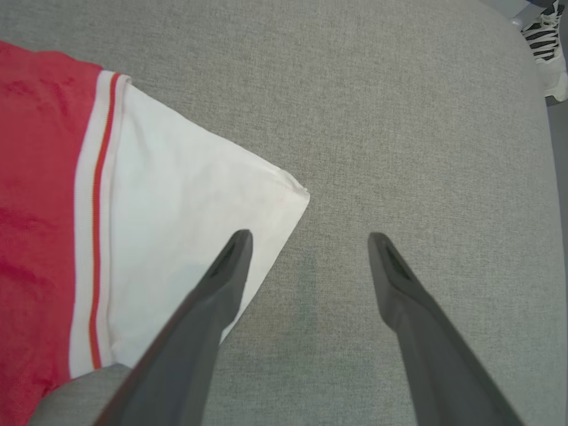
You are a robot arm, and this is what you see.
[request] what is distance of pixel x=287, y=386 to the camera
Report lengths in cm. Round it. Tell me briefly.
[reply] Along the camera's viewing axis, pixel x=287, y=386 is 17 cm out.
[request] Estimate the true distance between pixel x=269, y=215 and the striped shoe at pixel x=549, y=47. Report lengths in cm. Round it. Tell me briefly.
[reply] Straight-line distance, pixel x=269, y=215 to the striped shoe at pixel x=549, y=47: 68 cm.
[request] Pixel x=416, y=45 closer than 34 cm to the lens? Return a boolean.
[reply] True
